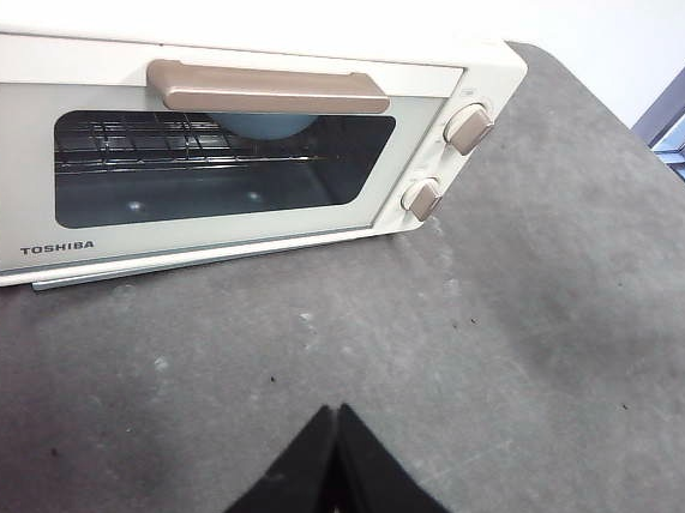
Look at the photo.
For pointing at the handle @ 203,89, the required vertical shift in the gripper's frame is up.
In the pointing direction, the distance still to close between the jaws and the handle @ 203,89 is 7.0 inches.
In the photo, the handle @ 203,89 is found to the left of the gripper.
